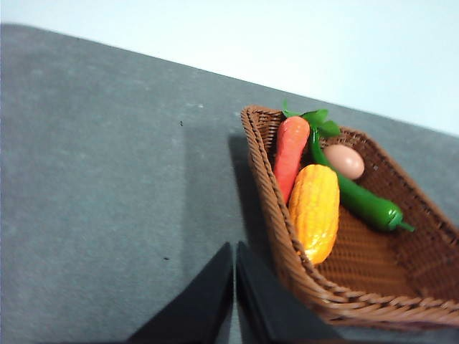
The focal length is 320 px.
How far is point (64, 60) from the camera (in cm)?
52.9
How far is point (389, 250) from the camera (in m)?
0.34
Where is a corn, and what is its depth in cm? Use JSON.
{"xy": [315, 211], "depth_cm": 28.1}
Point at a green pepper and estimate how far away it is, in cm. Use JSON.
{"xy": [362, 201], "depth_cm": 36.2}
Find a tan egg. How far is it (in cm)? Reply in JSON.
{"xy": [345, 162], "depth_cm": 41.8}
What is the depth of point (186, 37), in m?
0.66
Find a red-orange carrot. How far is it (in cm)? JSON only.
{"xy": [291, 150], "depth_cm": 37.5}
